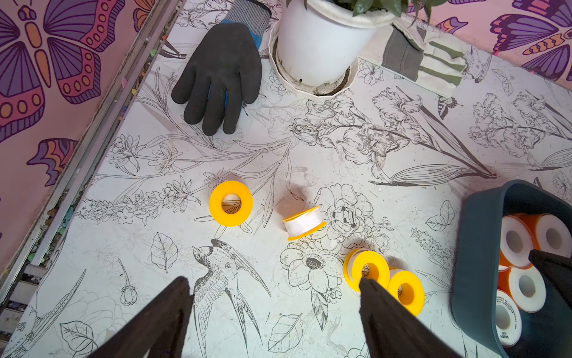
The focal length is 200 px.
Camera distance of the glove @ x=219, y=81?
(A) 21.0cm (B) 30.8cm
(B) 30.8cm
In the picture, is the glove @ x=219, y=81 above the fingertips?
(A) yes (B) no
(A) yes
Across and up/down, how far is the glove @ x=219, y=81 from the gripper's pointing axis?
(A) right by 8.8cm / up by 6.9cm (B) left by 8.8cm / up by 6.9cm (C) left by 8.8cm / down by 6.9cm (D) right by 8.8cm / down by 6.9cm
(B) left by 8.8cm / up by 6.9cm
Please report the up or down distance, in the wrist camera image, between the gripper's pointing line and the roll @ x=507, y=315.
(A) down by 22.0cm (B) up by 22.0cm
(A) down by 22.0cm
